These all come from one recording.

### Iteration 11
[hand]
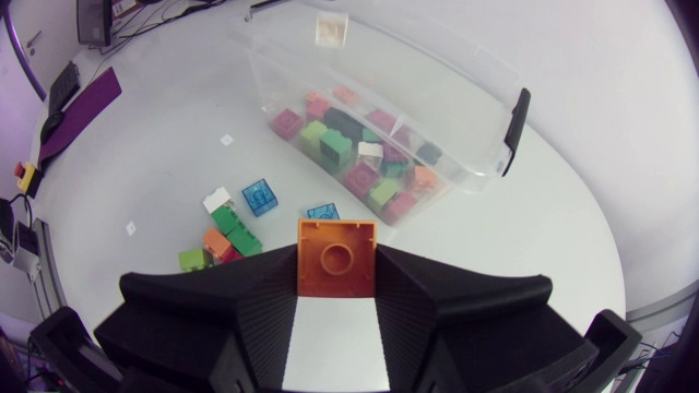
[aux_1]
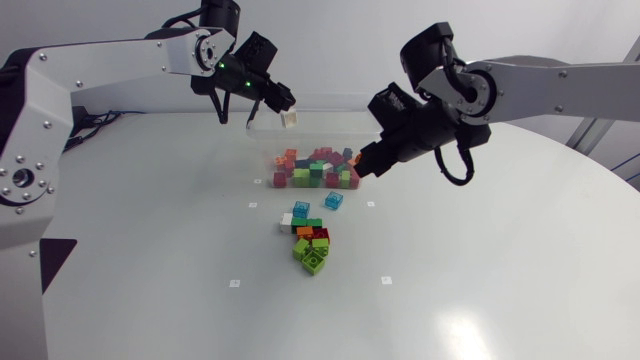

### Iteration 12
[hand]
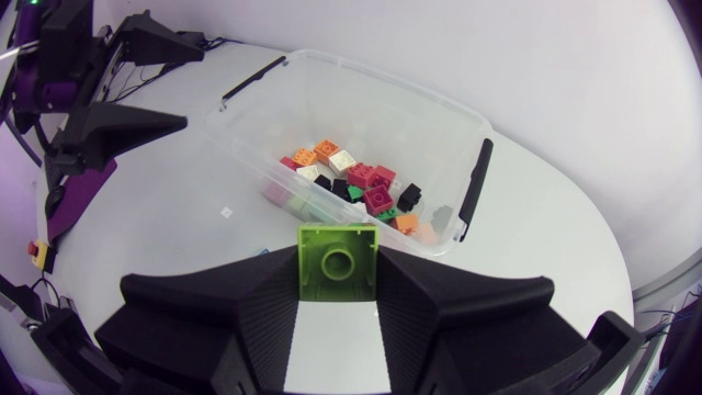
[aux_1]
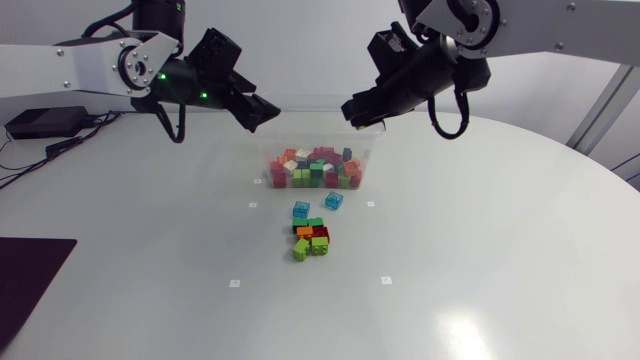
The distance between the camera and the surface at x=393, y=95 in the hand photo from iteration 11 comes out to 333 mm.
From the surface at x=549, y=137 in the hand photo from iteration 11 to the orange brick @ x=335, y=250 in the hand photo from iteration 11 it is 596 mm.
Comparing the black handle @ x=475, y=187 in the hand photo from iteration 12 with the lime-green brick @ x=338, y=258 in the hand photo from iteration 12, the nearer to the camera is the lime-green brick.
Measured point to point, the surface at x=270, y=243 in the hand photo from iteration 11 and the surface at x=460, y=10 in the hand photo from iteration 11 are 554 mm apart.
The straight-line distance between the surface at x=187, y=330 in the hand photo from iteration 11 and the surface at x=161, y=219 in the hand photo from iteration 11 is 310 mm.
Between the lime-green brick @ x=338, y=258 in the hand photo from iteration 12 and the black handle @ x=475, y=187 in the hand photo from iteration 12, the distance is 149 mm.
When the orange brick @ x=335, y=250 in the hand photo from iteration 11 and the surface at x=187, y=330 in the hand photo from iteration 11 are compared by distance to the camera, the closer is the surface at x=187, y=330 in the hand photo from iteration 11.
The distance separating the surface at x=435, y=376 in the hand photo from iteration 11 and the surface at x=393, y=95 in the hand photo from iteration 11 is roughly 343 mm.
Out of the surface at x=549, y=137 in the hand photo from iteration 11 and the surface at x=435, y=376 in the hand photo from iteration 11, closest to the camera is the surface at x=435, y=376 in the hand photo from iteration 11.
